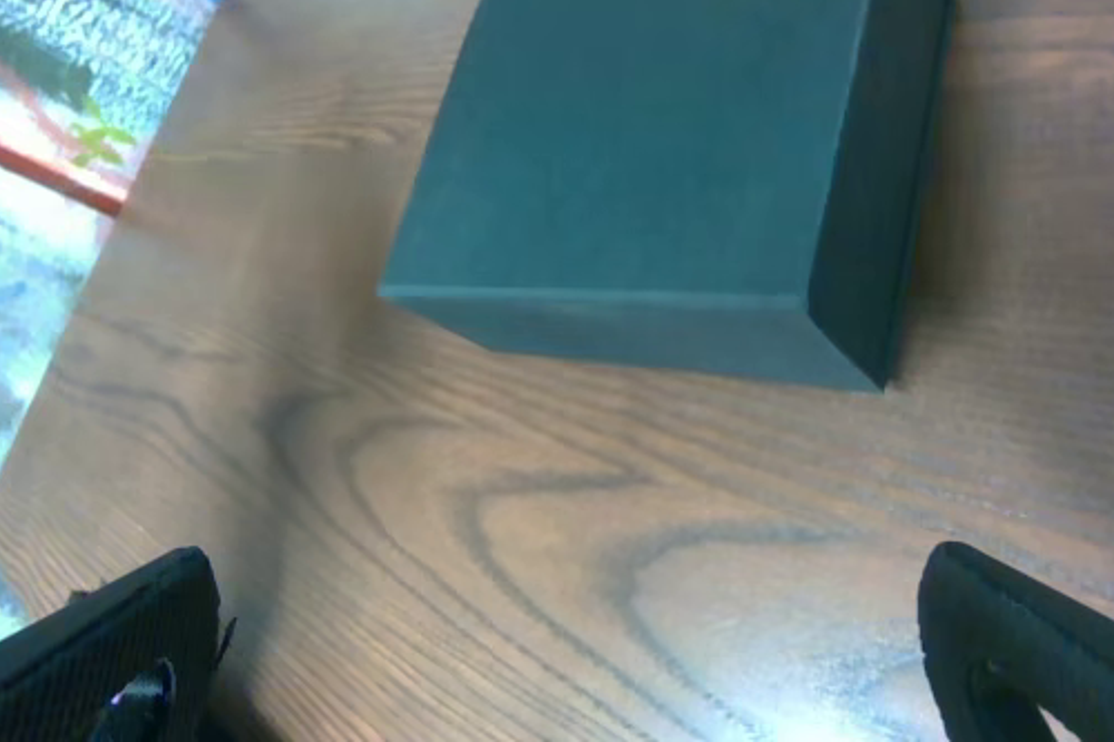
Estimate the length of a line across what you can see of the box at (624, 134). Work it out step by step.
Real size ≈ 21.1 cm
Endpoints: (439, 114), (926, 168)
Apparent size = sqrt((926 - 439)^2 + (168 - 114)^2) = 490 px
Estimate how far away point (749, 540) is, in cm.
27.3
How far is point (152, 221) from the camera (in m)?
0.77
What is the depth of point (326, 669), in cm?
38.4
